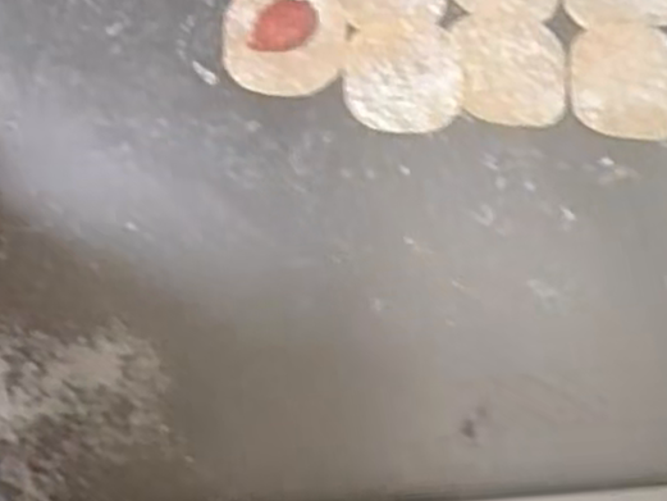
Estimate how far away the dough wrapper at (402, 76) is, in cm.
61.2
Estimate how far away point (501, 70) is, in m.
0.615
